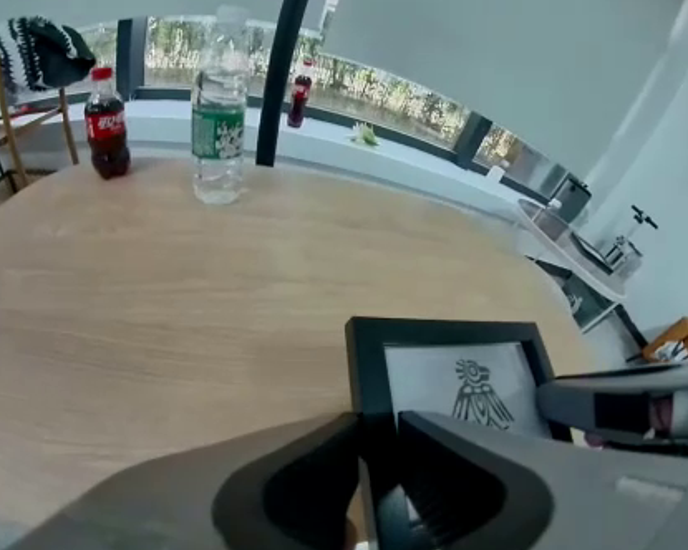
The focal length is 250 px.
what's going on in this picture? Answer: a gripper is at a black-framed picture of a bird-like figure on a light wooden table, with a cola bottle and a clear bottle with a green label further back and windows behind them.
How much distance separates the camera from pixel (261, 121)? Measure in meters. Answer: About 0.535 m.
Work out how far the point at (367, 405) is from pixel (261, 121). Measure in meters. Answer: roughly 0.639 m
